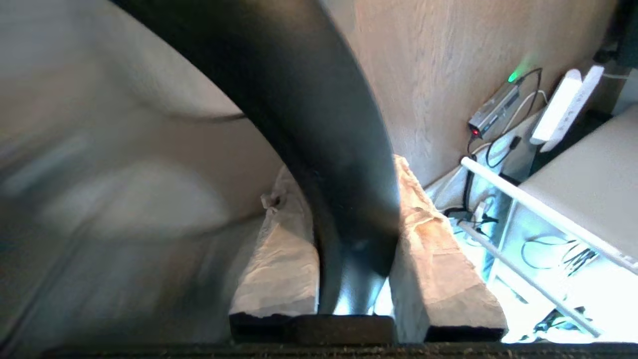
Query: How far into the scene is the spot at (609, 95), counting from the camera? Use m.
Result: 1.55
Query: Give the depth of the spot at (437, 174) relative to the camera. Use m.
Result: 1.25
Query: Q: distance between the spot at (464, 208) and the spot at (609, 95)? Use m.
Result: 0.93
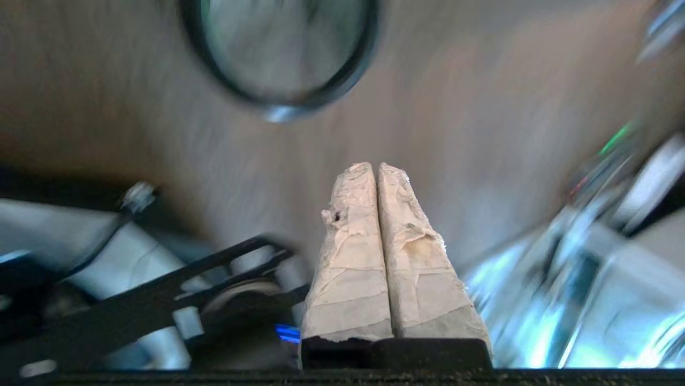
Query: How far into the scene is the spot at (64, 26), counting from the camera? Use m.
Result: 0.53
Query: Give the depth of the spot at (476, 284) relative to the camera. Use m.
Result: 1.31
Query: Q: distance between the spot at (179, 135) and the spot at (120, 266)? Use m.
Result: 0.30
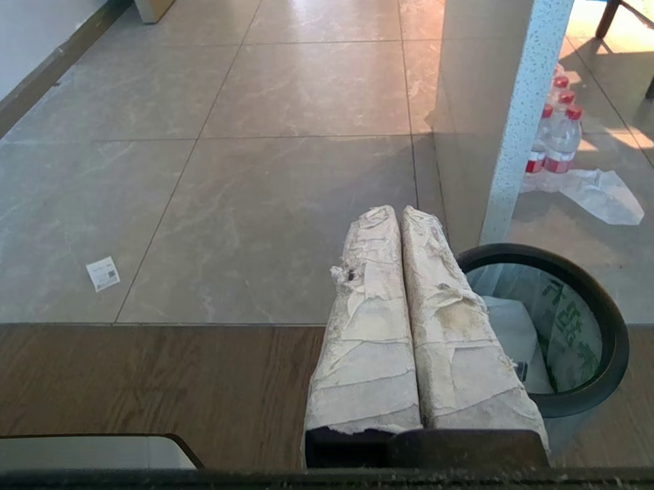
Query: How far into the scene is the spot at (364, 151), counting from the camera? Use m.
Result: 1.23
Query: Give the depth of the spot at (376, 65) relative to the camera. Use m.
Result: 1.57
Query: Q: distance between the spot at (335, 204) and the spot at (364, 151)? Use m.
Result: 0.23
